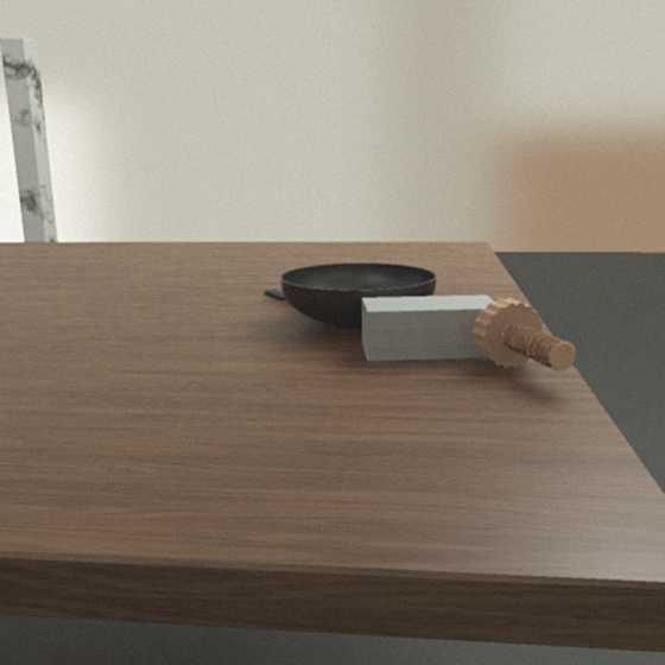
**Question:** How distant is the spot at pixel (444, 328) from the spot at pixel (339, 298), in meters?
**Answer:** 0.095

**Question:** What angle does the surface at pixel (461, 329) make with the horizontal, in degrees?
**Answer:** 90

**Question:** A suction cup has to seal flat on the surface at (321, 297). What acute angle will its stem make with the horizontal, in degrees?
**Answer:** 7

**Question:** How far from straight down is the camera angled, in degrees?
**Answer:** 75

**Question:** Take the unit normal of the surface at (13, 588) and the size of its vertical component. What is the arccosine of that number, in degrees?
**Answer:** 90

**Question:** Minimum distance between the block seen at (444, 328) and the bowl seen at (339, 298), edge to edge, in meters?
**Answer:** 0.005

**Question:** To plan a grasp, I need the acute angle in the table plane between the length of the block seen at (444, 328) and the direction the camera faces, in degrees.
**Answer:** 87

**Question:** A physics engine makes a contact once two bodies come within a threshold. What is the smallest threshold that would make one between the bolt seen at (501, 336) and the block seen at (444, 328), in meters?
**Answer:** 0.008

